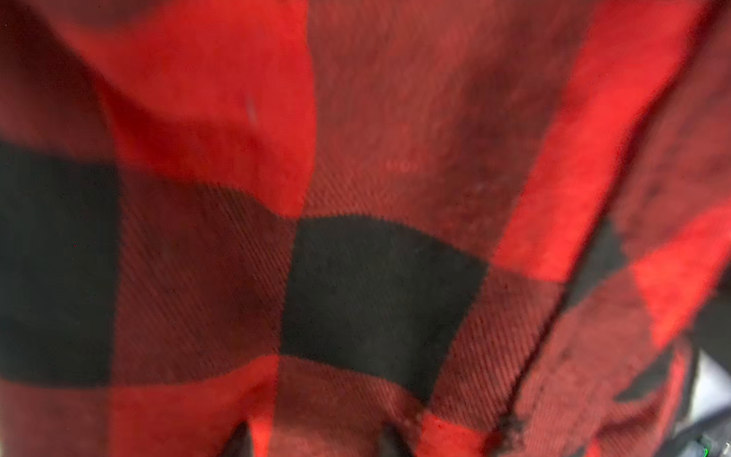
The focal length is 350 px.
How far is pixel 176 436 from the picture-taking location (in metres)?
0.088

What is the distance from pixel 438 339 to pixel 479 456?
33 mm

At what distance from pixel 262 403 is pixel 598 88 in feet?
0.345

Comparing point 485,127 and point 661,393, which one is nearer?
point 485,127

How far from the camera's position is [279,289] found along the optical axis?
91 mm

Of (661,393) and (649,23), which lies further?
(661,393)

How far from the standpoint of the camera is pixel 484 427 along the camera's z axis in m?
0.097

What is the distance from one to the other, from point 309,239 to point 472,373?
54mm

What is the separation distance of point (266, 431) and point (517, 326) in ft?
0.253

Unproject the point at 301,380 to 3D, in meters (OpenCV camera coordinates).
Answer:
(-0.019, 0.042, 0.100)

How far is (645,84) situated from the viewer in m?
0.069

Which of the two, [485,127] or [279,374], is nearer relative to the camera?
[485,127]

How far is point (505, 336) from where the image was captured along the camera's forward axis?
3.63 inches

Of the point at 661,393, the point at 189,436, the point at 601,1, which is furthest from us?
the point at 661,393

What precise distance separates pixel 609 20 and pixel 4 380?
5.67 inches

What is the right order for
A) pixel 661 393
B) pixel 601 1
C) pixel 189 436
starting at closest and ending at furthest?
pixel 601 1 → pixel 189 436 → pixel 661 393

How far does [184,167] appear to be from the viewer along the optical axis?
74mm

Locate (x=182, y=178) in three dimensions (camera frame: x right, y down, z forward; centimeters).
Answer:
(-4.2, -1.0, 7.4)

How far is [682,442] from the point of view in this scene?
34.6 centimetres

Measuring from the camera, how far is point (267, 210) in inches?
3.28

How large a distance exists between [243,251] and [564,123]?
7.2 centimetres

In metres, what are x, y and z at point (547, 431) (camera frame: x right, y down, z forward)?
(0.049, 0.052, 0.100)

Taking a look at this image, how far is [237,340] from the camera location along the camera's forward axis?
8.9 cm
